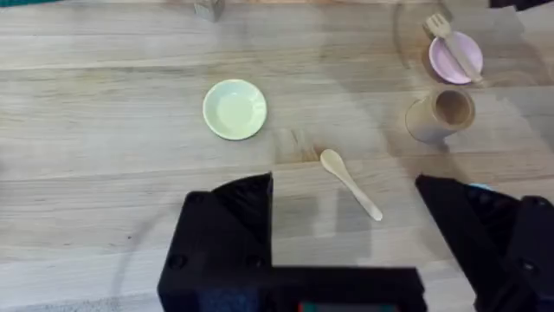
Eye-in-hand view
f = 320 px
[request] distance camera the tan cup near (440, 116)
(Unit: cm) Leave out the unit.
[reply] 40.9
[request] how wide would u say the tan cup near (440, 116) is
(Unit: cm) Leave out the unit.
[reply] 5.4
